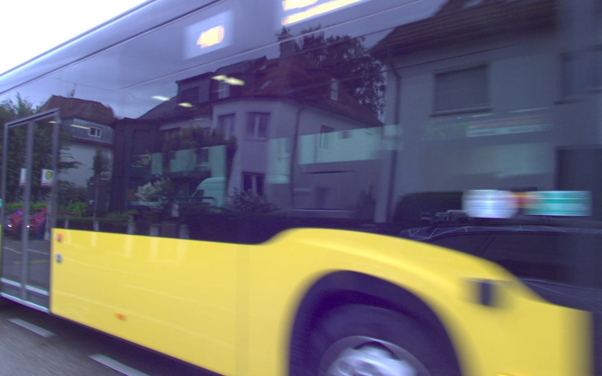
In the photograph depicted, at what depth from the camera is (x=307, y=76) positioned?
7.81ft

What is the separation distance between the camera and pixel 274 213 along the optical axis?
8.81 ft

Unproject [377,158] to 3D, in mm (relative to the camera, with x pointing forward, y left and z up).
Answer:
(2236, -367, 139)

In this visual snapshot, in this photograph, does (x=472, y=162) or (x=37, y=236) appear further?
(x=37, y=236)

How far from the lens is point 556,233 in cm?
178

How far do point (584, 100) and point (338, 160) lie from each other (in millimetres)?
2090

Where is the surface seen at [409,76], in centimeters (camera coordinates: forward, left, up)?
(421, -98, 99)

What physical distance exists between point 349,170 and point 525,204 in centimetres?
87

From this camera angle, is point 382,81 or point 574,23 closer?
point 574,23

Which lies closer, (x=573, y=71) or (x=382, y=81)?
(x=573, y=71)

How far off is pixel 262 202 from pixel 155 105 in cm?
271

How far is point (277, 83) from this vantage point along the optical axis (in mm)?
2662

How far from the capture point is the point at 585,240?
1.76 meters

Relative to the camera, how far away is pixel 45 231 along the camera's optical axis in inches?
171

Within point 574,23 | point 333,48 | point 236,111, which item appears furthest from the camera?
point 236,111

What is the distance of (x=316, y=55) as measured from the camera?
95.7 inches

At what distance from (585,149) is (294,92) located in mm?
2606

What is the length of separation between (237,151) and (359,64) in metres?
4.22

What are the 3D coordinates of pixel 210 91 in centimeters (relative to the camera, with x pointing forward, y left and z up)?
(438, 90, 92)

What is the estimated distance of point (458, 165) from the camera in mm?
2070

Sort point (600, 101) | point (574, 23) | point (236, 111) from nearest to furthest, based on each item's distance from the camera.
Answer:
1. point (574, 23)
2. point (600, 101)
3. point (236, 111)

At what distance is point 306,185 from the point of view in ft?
8.29

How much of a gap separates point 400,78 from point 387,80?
0.35m
